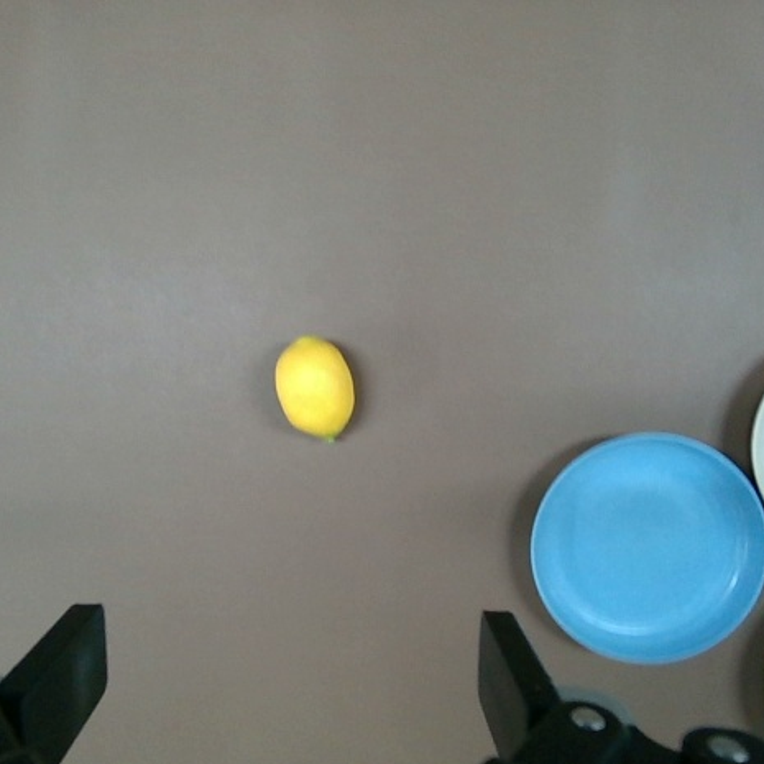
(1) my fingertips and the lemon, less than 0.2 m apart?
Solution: no
